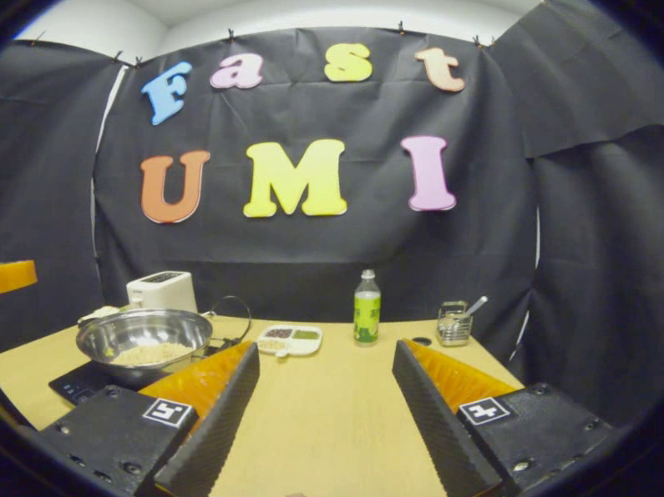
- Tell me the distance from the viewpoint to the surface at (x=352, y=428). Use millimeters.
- 317 mm
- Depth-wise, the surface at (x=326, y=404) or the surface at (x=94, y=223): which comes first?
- the surface at (x=326, y=404)
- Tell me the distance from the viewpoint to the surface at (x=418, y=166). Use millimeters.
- 862 mm
